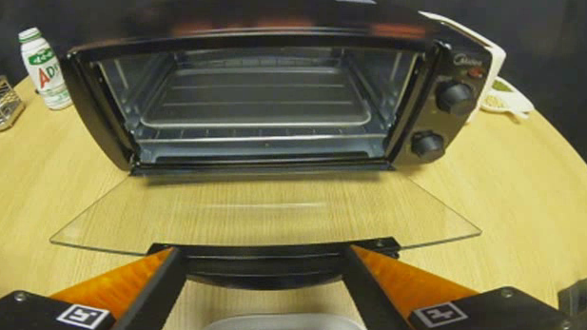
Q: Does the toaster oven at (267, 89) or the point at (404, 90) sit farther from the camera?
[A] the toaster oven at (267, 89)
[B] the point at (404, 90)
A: A
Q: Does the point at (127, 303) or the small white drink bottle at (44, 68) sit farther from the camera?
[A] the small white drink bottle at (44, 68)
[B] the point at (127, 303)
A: A
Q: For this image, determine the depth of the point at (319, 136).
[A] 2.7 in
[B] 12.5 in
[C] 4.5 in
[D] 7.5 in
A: B
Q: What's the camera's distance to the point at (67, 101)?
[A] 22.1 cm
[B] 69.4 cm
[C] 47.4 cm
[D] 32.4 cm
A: C
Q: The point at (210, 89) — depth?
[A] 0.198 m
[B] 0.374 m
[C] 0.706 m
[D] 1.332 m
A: B
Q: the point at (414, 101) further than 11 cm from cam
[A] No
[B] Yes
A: B
